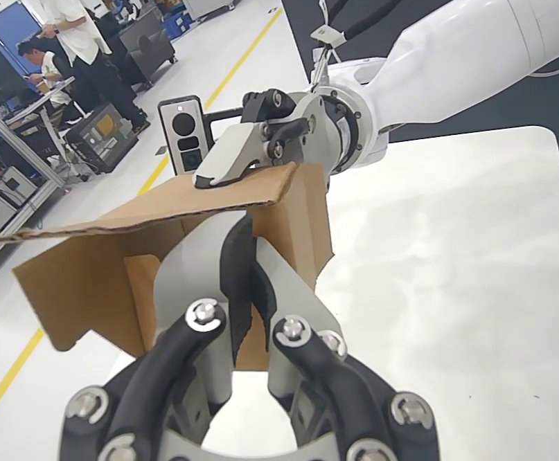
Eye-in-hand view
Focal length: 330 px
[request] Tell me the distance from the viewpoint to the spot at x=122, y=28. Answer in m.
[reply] The depth is 3.970 m.
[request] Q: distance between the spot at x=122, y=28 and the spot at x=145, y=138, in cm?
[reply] My estimate is 206.9 cm.
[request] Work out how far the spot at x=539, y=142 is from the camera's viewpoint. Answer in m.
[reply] It's about 0.488 m away.
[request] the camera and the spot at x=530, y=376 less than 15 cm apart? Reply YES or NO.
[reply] NO
